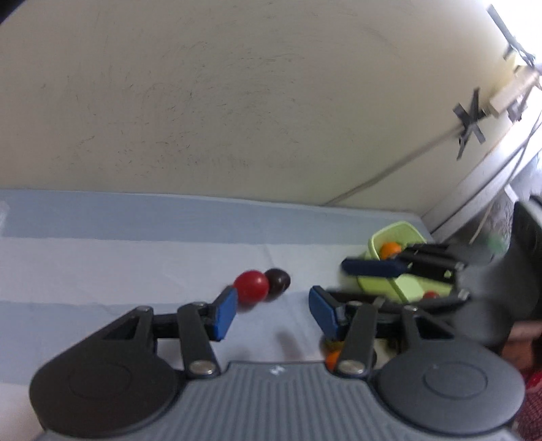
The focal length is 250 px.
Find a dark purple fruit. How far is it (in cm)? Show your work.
Location: (278, 280)
Opposite edges: (276, 268), (280, 294)
Size in the image = √((280 - 276)² + (294 - 268)²) = 26 px
True size ≈ 2.6 cm
Depth = focal length · true size / size in the image = 250 · 2.6 / 26 = 25.0 cm
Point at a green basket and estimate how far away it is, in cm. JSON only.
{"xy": [395, 234], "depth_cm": 36.6}
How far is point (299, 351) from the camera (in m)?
0.216
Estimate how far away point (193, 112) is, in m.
0.187
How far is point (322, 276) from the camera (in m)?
0.294
